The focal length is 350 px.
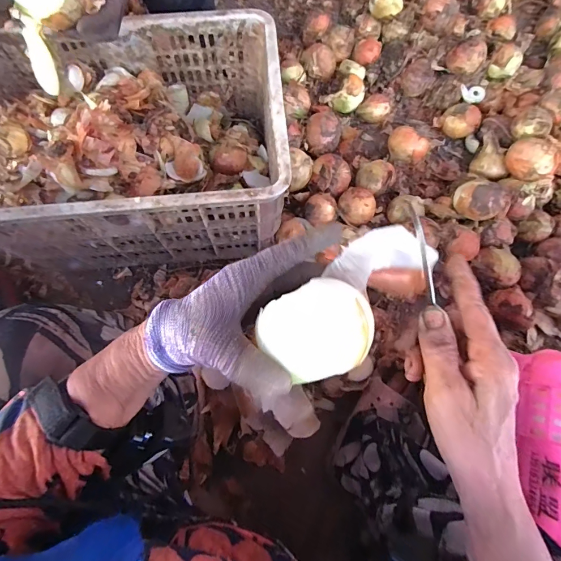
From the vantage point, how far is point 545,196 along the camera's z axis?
29.73 inches

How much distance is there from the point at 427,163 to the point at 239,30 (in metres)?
0.517

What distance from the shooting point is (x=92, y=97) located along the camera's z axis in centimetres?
57.0

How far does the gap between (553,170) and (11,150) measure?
1.038 metres

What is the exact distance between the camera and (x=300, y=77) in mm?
768

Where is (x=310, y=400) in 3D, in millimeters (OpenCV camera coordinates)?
(51, 211, 661)

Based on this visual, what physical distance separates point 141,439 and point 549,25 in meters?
1.278

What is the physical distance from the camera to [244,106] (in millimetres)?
769

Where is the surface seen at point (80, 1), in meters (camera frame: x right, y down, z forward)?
(-0.213, -0.297, 0.338)

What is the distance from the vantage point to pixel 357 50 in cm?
82.5

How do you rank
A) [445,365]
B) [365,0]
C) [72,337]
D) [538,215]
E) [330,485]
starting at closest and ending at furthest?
1. [445,365]
2. [72,337]
3. [330,485]
4. [538,215]
5. [365,0]

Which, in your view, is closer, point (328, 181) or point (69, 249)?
point (69, 249)

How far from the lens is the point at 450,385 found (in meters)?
0.244

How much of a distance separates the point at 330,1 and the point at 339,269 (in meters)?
0.980

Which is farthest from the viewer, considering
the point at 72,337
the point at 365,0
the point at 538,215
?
the point at 365,0

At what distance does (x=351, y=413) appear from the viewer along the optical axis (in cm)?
67.9

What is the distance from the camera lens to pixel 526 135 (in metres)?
0.732

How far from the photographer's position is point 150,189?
57.4 cm

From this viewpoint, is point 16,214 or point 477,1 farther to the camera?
point 477,1

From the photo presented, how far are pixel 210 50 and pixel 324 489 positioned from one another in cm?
83.4

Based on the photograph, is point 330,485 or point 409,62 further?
point 409,62

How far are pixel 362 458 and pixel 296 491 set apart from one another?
15.5 centimetres

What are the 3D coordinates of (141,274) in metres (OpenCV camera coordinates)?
(-0.292, -0.017, 0.724)
